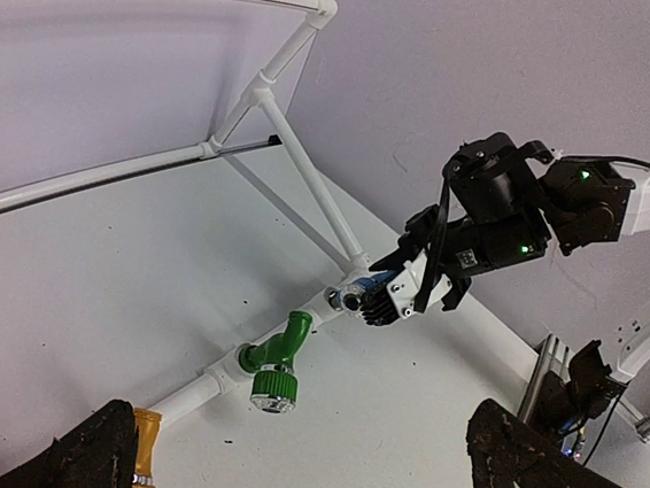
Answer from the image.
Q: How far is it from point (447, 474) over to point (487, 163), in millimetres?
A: roughly 364 millimeters
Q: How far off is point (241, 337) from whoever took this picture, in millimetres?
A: About 462 millimeters.
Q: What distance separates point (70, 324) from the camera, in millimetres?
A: Somewhere near 374 millimeters.
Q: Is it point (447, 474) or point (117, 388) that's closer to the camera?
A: point (117, 388)
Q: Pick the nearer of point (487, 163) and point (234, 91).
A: It looks like point (487, 163) is nearer.
